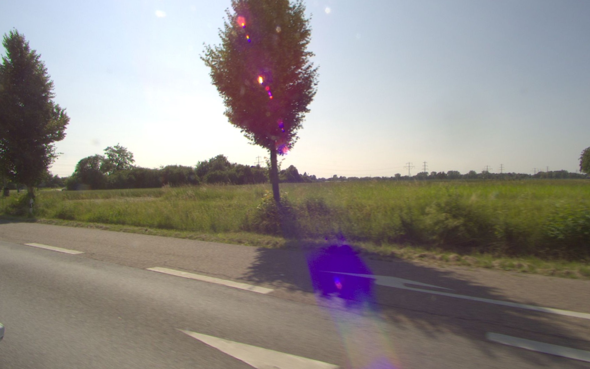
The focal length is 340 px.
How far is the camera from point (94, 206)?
67.6 feet

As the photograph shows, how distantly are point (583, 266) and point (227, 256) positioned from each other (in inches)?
303

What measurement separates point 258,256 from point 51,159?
78.1ft

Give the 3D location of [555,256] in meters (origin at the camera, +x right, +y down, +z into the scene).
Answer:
(6.13, 1.62, 7.79)

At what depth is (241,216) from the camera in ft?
44.8

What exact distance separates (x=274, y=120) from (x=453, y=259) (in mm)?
7340

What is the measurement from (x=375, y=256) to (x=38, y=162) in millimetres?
24746

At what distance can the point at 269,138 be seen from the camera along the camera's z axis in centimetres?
1240

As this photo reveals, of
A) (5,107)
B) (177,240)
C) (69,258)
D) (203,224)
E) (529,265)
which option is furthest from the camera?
(5,107)

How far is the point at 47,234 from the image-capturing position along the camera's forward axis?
12235 millimetres

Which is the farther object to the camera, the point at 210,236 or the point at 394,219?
the point at 210,236

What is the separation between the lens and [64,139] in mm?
23594

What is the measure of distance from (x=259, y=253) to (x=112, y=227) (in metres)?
8.52

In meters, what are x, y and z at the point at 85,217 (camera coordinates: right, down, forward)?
(-11.26, 1.72, 18.74)

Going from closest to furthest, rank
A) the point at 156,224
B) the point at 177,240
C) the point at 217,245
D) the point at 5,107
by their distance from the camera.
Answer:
the point at 217,245 < the point at 177,240 < the point at 156,224 < the point at 5,107

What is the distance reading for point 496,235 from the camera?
8.91 metres

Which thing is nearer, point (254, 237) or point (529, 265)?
point (529, 265)

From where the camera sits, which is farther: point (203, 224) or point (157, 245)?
point (203, 224)

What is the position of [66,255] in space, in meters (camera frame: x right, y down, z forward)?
(-5.43, 1.63, 8.27)

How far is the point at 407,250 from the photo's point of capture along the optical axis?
354 inches

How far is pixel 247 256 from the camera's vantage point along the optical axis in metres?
8.14

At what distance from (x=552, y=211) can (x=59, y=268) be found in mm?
11524

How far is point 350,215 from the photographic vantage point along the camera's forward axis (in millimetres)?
11448
